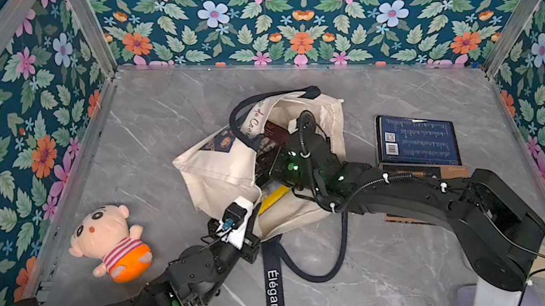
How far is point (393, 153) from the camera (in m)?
1.01
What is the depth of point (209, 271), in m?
0.60
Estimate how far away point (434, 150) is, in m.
1.02
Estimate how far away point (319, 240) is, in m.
0.89
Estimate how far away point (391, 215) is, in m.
0.61
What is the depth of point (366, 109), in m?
1.13
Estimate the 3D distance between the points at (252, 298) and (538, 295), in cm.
58.8
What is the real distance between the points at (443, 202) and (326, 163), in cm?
22.1
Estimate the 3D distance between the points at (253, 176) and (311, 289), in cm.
29.8
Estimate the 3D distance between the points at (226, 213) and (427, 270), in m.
0.48
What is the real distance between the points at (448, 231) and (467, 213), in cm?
3.2
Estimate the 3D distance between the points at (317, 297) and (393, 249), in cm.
19.8
